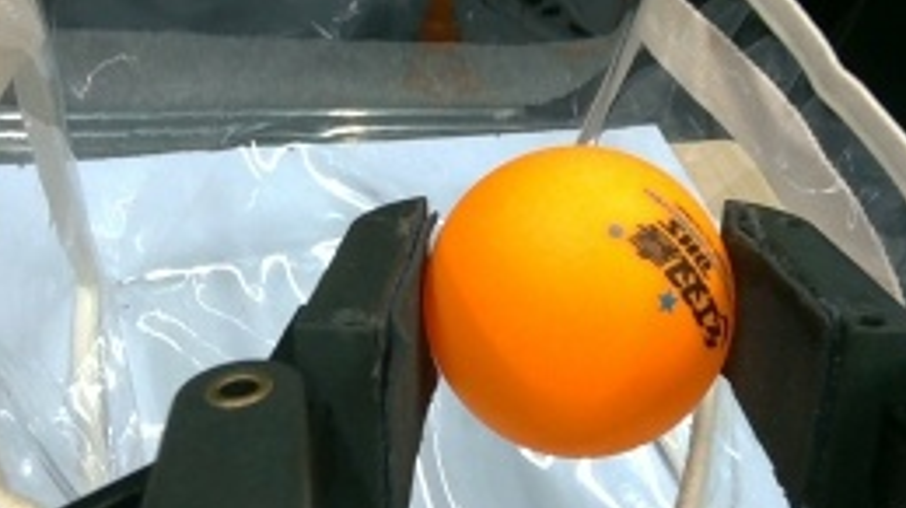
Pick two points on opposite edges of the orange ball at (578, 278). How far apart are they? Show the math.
True size ≈ 3.7 cm
Endpoints: (578, 148), (578, 453)
Size in the image = 453 − 148 = 305 px
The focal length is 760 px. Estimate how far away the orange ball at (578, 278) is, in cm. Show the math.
Depth = focal length × true size / size in the image = 760 × 3.7 / 305 = 9.2 cm
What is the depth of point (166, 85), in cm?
32.3
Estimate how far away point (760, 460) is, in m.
0.37
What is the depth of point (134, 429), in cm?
29.5
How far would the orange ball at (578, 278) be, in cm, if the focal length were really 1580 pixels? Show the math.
Depth = focal length × true size / size in the image = 1580 × 3.7 / 305 = 19.2 cm
